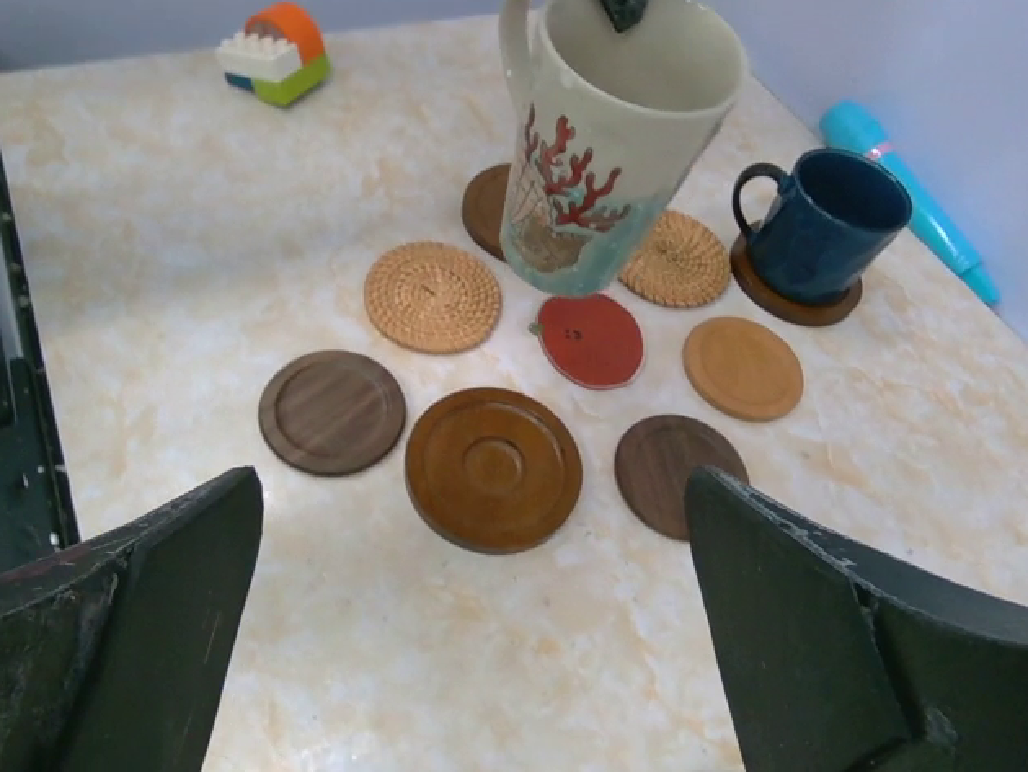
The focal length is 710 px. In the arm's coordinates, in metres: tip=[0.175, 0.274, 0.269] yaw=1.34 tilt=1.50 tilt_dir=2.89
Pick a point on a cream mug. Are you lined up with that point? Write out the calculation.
Cream mug: pixel (601, 150)
Where the gripper would land, going straight down: (395, 725)
Offset right in the picture ≈ 0.059 m
Offset up in the picture ≈ 0.183 m
Picture right, in the arm's axes = (cos(yaw), sin(yaw)) = (cos(1.34), sin(1.34)) = (0.229, 0.973)
Picture up, in the arm's axes = (-sin(yaw), cos(yaw)) = (-0.973, 0.229)
Move = offset right × picture right + offset up × picture up = 0.059 × (0.229, 0.973) + 0.183 × (-0.973, 0.229) = (-0.165, 0.099) m
New position = tip + move = (0.175, 0.274) + (-0.165, 0.099) = (0.010, 0.373) m
Length of the move = √((-0.165)² + 0.099²) = 0.192 m
Lined up (within 0.02 m)? 0.192 ≥ 0.02, so no
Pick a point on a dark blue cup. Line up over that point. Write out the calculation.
Dark blue cup: pixel (826, 234)
Where the gripper would land, going straight down: (395, 725)
Offset right in the picture ≈ 0.276 m
Offset up in the picture ≈ 0.310 m
Picture right, in the arm's axes = (cos(yaw), sin(yaw)) = (cos(1.34), sin(1.34)) = (0.229, 0.973)
Picture up, in the arm's axes = (-sin(yaw), cos(yaw)) = (-0.973, 0.229)
Move = offset right × picture right + offset up × picture up = 0.276 × (0.229, 0.973) + 0.310 × (-0.973, 0.229) = (-0.238, 0.340) m
New position = tip + move = (0.175, 0.274) + (-0.238, 0.340) = (-0.063, 0.614) m
Length of the move = √((-0.238)² + 0.340²) = 0.415 m
Already lined up (within 0.02 m)? 0.415 ≥ 0.02, so no
